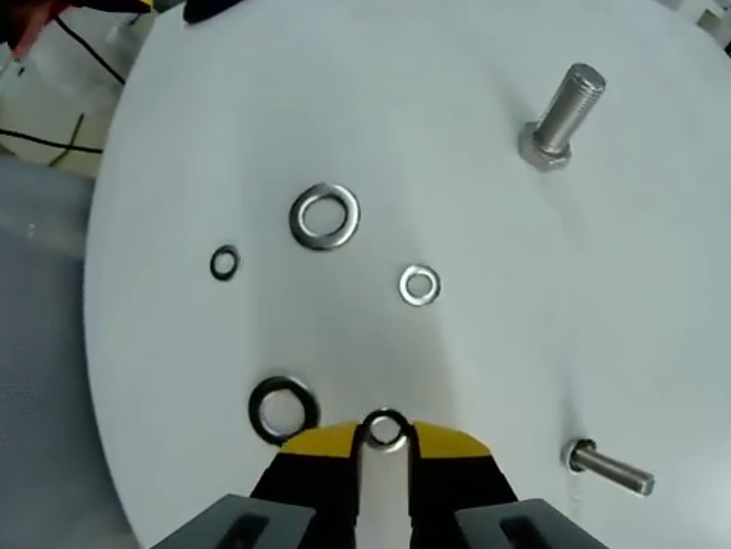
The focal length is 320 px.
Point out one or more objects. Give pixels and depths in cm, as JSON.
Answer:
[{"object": "large upright bolt", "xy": [561, 112], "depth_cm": 11.9}, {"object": "small washer", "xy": [389, 429], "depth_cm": 13.0}, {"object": "large washer", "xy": [284, 406], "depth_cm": 13.5}, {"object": "small upright bolt", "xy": [609, 468], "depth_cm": 8.9}]

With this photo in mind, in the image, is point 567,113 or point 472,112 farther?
point 472,112

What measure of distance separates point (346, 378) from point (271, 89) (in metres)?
0.183

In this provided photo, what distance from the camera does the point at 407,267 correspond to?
147 mm

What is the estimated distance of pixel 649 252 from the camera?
0.456 ft

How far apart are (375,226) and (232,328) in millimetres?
85

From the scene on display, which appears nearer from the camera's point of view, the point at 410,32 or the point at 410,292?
the point at 410,292

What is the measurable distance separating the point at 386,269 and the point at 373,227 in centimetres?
2.1

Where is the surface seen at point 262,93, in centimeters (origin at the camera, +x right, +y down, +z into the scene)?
(-6.8, -12.0, 18.3)

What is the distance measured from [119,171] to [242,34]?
6.05 inches

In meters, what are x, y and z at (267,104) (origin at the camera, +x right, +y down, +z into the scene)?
(-0.063, -0.109, 0.180)

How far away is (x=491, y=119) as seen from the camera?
0.166 m

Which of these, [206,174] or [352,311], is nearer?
[352,311]

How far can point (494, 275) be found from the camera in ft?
0.470

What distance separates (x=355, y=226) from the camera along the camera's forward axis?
0.153 m

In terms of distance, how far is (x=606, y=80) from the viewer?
6.88 inches

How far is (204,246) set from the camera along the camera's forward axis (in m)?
0.158

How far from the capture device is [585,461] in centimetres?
10.8
